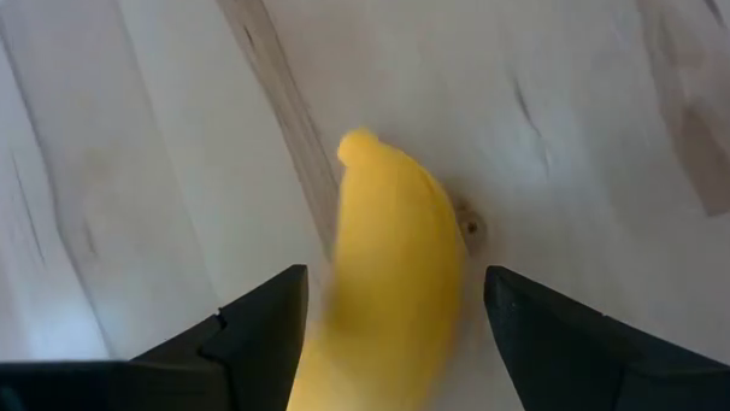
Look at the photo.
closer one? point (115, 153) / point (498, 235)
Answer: Point (498, 235)
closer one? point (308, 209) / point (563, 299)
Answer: Point (563, 299)
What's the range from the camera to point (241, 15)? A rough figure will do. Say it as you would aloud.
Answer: Fourteen centimetres
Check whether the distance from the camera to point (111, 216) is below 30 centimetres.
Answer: Yep
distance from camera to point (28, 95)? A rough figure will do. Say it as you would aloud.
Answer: Sixteen centimetres
